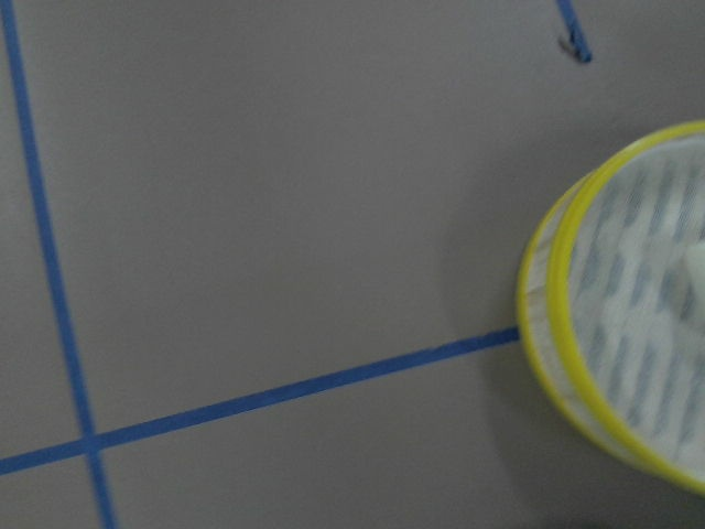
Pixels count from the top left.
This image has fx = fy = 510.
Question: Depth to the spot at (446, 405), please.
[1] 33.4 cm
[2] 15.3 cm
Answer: 1

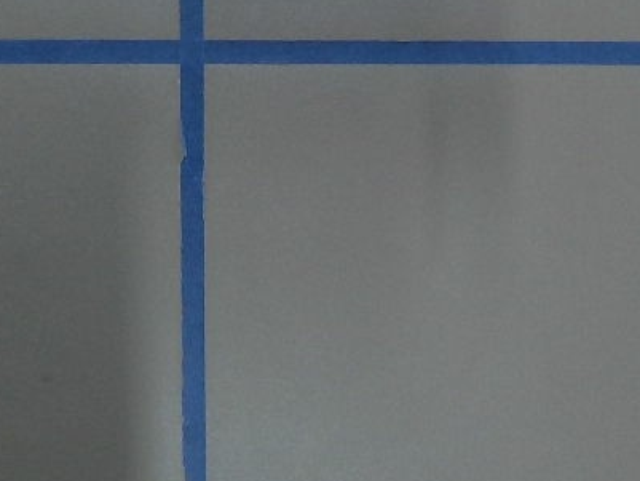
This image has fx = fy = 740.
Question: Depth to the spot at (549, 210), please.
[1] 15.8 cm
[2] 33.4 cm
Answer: 2

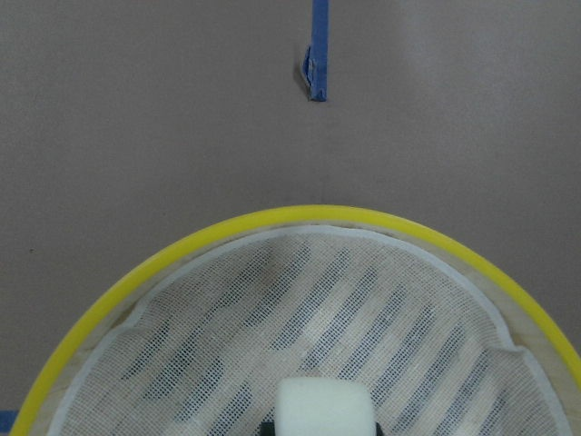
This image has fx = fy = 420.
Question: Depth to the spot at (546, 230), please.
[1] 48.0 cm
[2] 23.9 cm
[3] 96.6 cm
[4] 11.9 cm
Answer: 2

